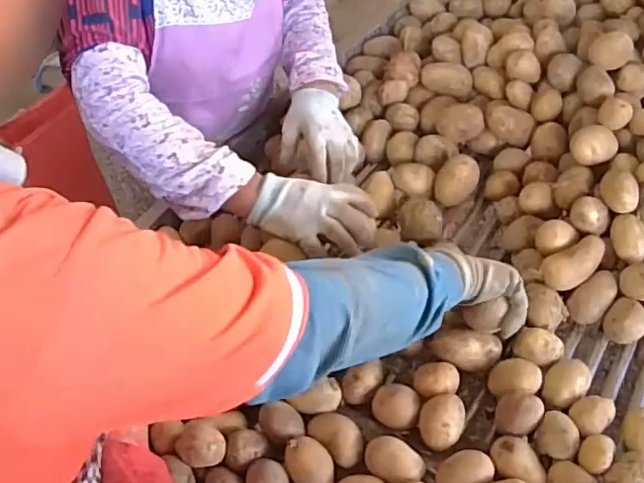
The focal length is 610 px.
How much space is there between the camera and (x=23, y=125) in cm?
138.6

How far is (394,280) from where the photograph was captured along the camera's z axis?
520 millimetres

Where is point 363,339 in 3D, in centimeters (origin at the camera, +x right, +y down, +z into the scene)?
(3.3, 7.9, 48.5)

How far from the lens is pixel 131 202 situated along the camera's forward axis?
97.5cm

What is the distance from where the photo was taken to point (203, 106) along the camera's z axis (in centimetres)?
86.4

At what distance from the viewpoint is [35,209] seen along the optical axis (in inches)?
11.94

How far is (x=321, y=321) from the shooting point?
1.463 ft

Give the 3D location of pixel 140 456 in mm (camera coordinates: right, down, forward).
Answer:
(-189, 212, 568)

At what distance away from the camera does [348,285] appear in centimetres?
47.8

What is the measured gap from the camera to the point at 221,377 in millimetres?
394

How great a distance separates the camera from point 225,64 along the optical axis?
84.3 cm
